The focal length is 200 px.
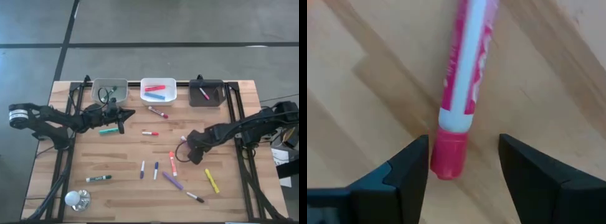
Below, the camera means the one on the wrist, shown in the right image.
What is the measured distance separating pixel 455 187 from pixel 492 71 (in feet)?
0.23

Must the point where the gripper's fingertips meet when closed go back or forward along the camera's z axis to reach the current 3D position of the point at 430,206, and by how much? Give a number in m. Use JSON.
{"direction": "forward", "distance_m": 0.018}

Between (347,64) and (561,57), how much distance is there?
113mm

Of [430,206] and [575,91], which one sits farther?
[430,206]

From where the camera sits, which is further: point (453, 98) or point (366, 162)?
point (366, 162)

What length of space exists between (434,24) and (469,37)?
2.6 cm

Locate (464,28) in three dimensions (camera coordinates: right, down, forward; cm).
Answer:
(0.3, -3.6, 8.7)

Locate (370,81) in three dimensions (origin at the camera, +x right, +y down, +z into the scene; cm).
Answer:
(-4.9, -1.7, 11.2)

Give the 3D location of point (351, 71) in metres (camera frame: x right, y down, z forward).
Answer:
(-0.059, -0.023, 0.112)

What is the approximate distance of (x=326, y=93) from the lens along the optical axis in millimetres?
116

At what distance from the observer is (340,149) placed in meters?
0.12

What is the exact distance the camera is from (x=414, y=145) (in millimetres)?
90

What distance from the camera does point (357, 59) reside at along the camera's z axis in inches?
4.32

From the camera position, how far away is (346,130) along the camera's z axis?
12.1 centimetres

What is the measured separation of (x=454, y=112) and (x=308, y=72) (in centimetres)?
9.0

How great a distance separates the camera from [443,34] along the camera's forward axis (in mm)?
103

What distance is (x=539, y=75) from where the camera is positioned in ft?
0.34

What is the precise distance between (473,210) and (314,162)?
10.7cm

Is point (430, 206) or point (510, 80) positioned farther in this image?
point (430, 206)

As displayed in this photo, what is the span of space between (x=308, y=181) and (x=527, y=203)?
0.454 feet

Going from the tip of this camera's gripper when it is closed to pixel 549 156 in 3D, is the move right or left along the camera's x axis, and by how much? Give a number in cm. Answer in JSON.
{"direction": "right", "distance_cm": 3.0}

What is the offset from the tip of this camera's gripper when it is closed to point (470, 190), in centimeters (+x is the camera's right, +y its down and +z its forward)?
(0.2, 3.0, 1.3)

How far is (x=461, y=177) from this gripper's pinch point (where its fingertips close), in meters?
0.02

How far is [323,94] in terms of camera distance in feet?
0.38

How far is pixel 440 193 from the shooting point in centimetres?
12.5
